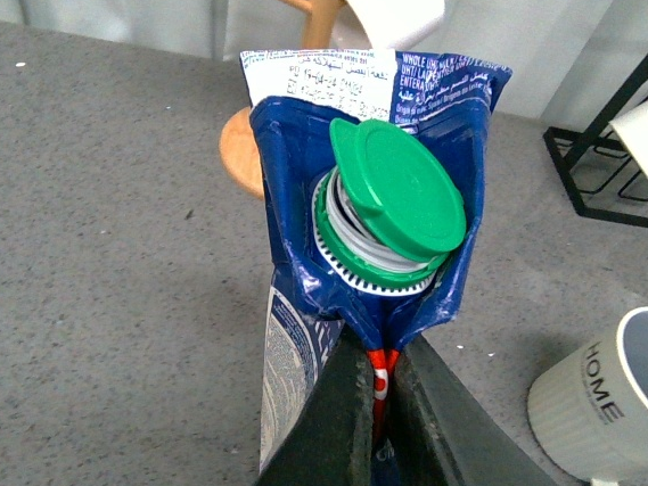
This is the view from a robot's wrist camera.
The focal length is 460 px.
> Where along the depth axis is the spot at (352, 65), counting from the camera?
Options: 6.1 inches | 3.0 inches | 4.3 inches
4.3 inches
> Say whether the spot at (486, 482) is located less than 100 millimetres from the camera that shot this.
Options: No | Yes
Yes
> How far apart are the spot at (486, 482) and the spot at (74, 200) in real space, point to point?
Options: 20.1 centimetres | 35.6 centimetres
35.6 centimetres
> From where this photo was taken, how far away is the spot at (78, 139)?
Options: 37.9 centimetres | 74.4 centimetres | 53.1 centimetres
37.9 centimetres
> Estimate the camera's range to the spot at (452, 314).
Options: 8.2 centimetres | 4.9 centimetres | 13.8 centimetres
8.2 centimetres
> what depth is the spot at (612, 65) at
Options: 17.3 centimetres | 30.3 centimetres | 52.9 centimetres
52.9 centimetres
